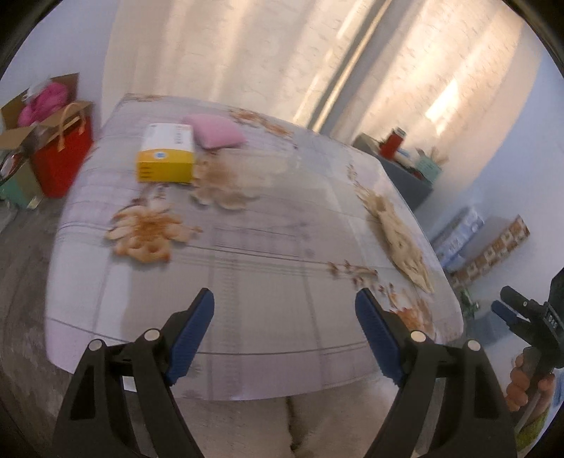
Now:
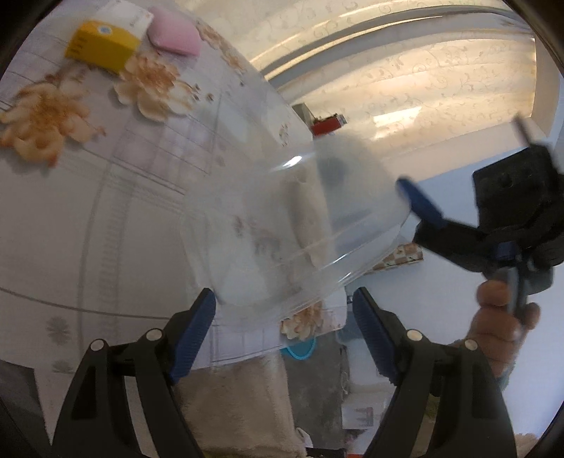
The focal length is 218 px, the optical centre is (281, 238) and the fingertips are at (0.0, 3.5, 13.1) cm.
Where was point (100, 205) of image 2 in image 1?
[213, 282]
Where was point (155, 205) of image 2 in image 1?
[258, 272]
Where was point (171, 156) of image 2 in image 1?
[260, 232]
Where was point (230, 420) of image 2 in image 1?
[349, 441]
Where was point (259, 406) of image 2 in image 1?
[373, 426]
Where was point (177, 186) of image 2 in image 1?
[272, 254]
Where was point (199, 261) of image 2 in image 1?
[305, 306]
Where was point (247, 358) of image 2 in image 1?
[359, 379]
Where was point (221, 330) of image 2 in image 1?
[331, 358]
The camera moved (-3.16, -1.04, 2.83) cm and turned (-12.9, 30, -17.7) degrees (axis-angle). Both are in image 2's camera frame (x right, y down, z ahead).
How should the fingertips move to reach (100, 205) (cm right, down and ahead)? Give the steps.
Match in image 1: (213, 282)
Lens distortion: too large to triangulate
Estimated depth ≈ 9.9 cm
Right of the camera ≈ -11.3 cm
Down from the camera ≈ -2.0 cm
From the fingertips = (right, down, depth) - fingertips = (-11.3, -2.0, 9.9) - (0.0, 3.5, 13.1) = (-11.3, -5.5, -3.2) cm
Between the fingers? no
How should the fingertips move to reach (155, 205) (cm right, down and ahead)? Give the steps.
Match in image 1: (258, 272)
Lens distortion: too large to triangulate
Estimated depth ≈ 13.8 cm
Right of the camera ≈ -9.2 cm
Down from the camera ≈ -2.4 cm
From the fingertips = (right, down, depth) - fingertips = (-9.2, -2.4, 13.8) - (0.0, 3.5, 13.1) = (-9.2, -5.9, 0.7) cm
Between the fingers? no
